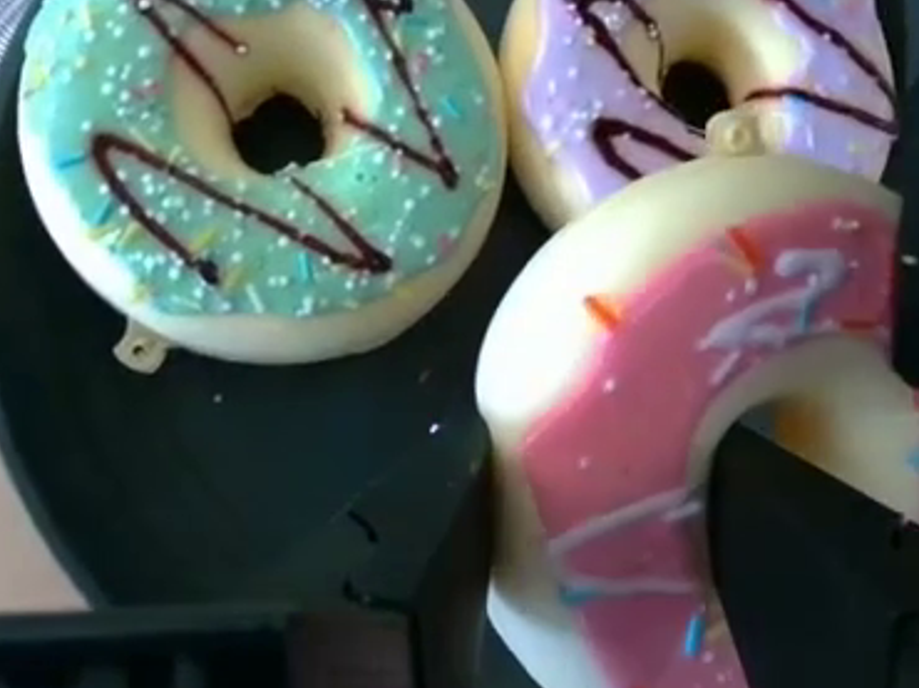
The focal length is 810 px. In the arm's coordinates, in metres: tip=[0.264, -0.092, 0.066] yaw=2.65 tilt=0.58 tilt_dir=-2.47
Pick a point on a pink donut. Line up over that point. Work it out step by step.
Pink donut: pixel (689, 388)
Going straight down, the gripper lands at: (607, 452)
Error right in the picture ~ 0.002 m
Error up in the picture ~ 0.007 m
Picture right, in the arm's axes = (cos(yaw), sin(yaw)) = (cos(2.65), sin(2.65)) = (-0.882, 0.472)
Picture up, in the arm's axes = (-sin(yaw), cos(yaw)) = (-0.472, -0.882)
Move = error right * picture right + error up * picture up = 0.002 * (-0.882, 0.472) + 0.007 * (-0.472, -0.882) = (-0.005, -0.005) m
Goal = tip + move = (0.264, -0.092) + (-0.005, -0.005) = (0.259, -0.097) m
Distance to move = sqrt((-0.005)**2 + (-0.005)**2) = 0.007 m
Lined up already (within 0.02 m)? 0.007 < 0.02, so yes
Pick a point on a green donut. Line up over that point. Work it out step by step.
Green donut: pixel (259, 115)
Going straight down, the gripper lands at: (607, 452)
Error right in the picture ~ -0.052 m
Error up in the picture ~ 0.063 m
Picture right, in the arm's axes = (cos(yaw), sin(yaw)) = (cos(2.65), sin(2.65)) = (-0.882, 0.472)
Picture up, in the arm's axes = (-sin(yaw), cos(yaw)) = (-0.472, -0.882)
Move = error right * picture right + error up * picture up = -0.052 * (-0.882, 0.472) + 0.063 * (-0.472, -0.882) = (0.016, -0.080) m
Goal = tip + move = (0.264, -0.092) + (0.016, -0.080) = (0.280, -0.172) m
Distance to move = sqrt(0.016**2 + (-0.080)**2) = 0.082 m
Lined up already (within 0.02 m)? 0.082 >= 0.02, so no
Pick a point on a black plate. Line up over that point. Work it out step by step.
Black plate: pixel (207, 505)
Going straight down, the gripper lands at: (607, 452)
Error right in the picture ~ -0.057 m
Error up in the picture ~ -0.008 m
Picture right, in the arm's axes = (cos(yaw), sin(yaw)) = (cos(2.65), sin(2.65)) = (-0.882, 0.472)
Picture up, in the arm's axes = (-sin(yaw), cos(yaw)) = (-0.472, -0.882)
Move = error right * picture right + error up * picture up = -0.057 * (-0.882, 0.472) + (-0.008) * (-0.472, -0.882) = (0.054, -0.020) m
Goal = tip + move = (0.264, -0.092) + (0.054, -0.020) = (0.318, -0.112) m
Distance to move = sqrt(0.054**2 + (-0.020)**2) = 0.058 m
Lined up already (within 0.02 m)? 0.058 >= 0.02, so no
